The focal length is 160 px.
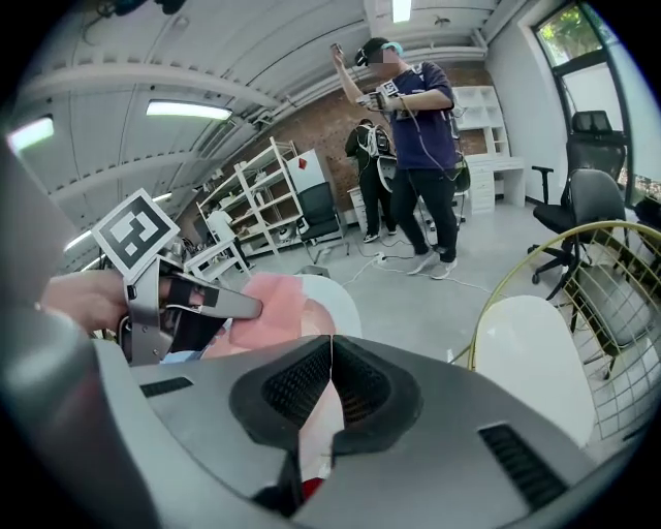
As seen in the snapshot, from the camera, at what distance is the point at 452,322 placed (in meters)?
0.746

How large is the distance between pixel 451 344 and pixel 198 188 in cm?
507.7

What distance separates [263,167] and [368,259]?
9.490 feet

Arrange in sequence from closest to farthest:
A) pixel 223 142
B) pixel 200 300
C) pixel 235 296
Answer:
pixel 200 300 < pixel 235 296 < pixel 223 142

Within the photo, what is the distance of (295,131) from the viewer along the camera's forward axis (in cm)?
234.9

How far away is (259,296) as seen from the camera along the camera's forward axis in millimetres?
187

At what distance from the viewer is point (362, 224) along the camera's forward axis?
2.378 meters

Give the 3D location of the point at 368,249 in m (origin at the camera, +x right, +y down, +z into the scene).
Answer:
(0.422, -0.119, 1.887)

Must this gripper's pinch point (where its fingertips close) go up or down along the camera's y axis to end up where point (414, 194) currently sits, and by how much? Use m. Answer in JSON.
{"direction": "up", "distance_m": 0.491}

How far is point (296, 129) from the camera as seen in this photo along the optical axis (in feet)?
7.624

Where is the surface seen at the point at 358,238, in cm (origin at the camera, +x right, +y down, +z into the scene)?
(38.0, -31.7, 232.3)

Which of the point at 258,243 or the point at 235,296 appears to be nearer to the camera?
the point at 235,296

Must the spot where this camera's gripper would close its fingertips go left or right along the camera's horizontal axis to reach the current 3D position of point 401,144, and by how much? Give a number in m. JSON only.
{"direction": "right", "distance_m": 0.400}

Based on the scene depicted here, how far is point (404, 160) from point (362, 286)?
1.001 m

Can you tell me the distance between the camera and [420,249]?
4.071 ft

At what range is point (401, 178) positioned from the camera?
0.917 metres

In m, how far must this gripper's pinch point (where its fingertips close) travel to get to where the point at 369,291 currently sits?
1.197

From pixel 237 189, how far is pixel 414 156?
3789 millimetres

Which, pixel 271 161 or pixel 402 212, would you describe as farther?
pixel 271 161

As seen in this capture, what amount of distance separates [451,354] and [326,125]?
323.5cm

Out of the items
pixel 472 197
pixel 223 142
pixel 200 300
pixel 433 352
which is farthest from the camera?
pixel 223 142

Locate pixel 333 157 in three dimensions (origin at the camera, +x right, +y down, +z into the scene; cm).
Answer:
(-0.9, -175.8, 243.8)

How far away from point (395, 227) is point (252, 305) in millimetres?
2095

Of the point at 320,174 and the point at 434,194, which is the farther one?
the point at 320,174

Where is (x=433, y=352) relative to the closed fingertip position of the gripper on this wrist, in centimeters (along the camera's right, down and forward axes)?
(52.3, 43.3, 55.6)

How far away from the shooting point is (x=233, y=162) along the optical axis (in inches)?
117.43

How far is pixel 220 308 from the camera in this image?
12.6 cm
